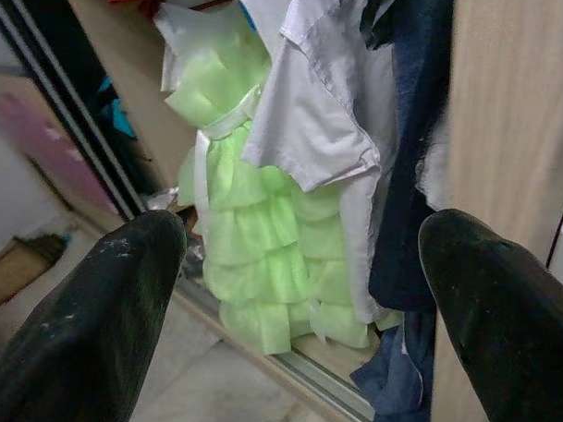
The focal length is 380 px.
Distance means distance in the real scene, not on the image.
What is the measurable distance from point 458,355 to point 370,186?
0.844 ft

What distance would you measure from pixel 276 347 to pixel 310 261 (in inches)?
8.32

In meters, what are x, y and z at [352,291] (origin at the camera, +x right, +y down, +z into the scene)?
(0.084, 0.095, 0.445)

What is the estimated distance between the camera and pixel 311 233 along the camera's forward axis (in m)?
0.460

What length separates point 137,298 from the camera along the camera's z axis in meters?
0.069

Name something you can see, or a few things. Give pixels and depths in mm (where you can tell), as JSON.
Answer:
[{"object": "light green ruffled dress", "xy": [258, 265], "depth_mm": 571}, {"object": "white shirt", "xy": [322, 108]}, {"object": "dark blue garment", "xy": [410, 172]}]

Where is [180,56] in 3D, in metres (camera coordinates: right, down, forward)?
(-0.136, -0.208, 0.505)

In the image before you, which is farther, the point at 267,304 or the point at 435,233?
the point at 267,304

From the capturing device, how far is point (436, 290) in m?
0.093

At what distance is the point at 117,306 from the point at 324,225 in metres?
0.387

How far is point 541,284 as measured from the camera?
64mm

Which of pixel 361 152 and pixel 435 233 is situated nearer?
pixel 435 233

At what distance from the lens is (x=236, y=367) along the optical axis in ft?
2.654

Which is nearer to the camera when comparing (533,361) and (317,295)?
(533,361)

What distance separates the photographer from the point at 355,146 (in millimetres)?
306

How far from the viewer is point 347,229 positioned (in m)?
0.383

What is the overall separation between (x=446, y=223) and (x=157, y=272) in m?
0.069

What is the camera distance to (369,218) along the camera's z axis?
1.185 feet
